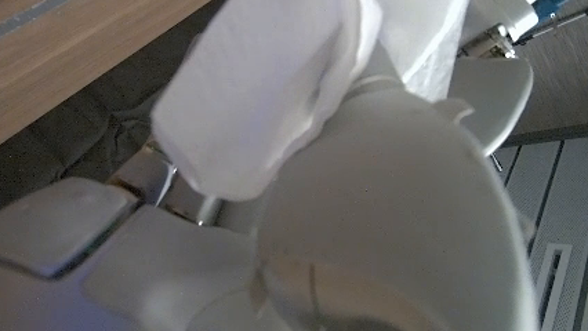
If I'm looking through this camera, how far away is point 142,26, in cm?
42.7 centimetres
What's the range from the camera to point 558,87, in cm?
170.3 centimetres
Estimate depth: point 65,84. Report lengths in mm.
384 millimetres
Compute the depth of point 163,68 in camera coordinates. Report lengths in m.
0.518 metres
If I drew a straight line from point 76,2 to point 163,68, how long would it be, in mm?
266 millimetres
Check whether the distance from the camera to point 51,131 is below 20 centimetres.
No
